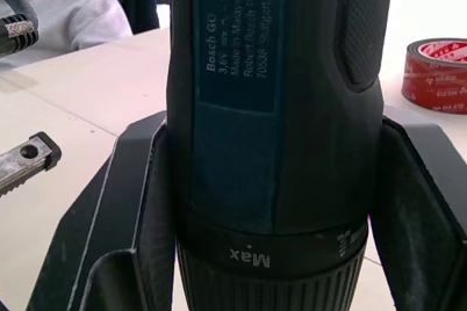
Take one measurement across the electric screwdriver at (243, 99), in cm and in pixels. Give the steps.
Physical size ≈ 3.5 cm
Edges: (167, 99), (381, 99)
Size in pixels = 381 − 167 = 214 px
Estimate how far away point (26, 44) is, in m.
0.140
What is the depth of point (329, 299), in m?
0.083
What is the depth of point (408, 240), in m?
0.069
